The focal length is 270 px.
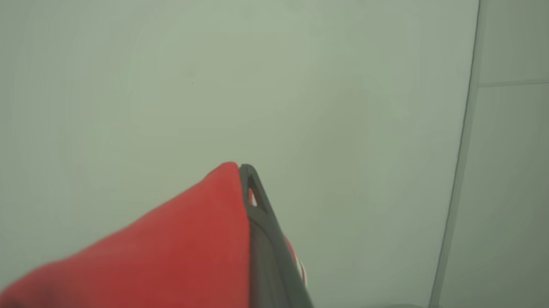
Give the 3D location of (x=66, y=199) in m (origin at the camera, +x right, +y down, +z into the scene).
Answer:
(-0.335, 0.074, 0.392)

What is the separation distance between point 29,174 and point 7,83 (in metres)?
0.134

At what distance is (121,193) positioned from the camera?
426mm

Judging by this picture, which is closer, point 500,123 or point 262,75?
point 262,75

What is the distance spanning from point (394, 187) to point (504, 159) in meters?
0.289

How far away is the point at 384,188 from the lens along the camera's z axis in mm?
658

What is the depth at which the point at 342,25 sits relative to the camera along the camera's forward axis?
0.524 meters

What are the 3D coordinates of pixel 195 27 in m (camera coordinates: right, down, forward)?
(-0.126, -0.203, 0.421)

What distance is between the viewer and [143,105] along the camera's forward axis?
0.417 metres

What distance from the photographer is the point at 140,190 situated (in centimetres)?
43.8

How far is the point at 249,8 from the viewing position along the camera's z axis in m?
0.448

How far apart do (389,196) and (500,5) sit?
1.628 feet

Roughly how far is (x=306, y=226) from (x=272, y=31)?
0.398 meters

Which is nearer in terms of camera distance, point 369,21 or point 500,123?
point 369,21

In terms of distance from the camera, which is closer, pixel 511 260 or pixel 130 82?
pixel 130 82

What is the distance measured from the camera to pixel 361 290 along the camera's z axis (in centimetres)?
69.7

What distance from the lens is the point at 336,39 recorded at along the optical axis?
52.6 centimetres
